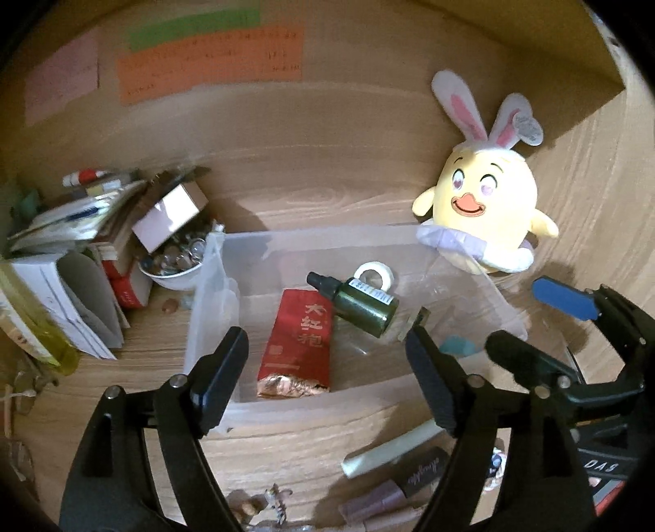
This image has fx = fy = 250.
**Which has more distance from the camera: the bin seen at (213, 282) or the yellow chick seen at (489, 212)? Format: JSON**
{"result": "yellow chick"}

**Which has more distance from the camera: the green bottle seen at (362, 304) or point (522, 368)? Format: JSON**
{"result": "green bottle seen at (362, 304)"}

**Which has more distance from the camera: point (199, 391) or point (219, 445)? Format: JSON**
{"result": "point (219, 445)"}

**Which has more distance from the camera: point (197, 204) or point (231, 345)? Format: JSON**
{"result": "point (197, 204)"}

**Which has more distance from the camera: point (147, 444) or point (144, 127)? Format: JSON**
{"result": "point (144, 127)"}

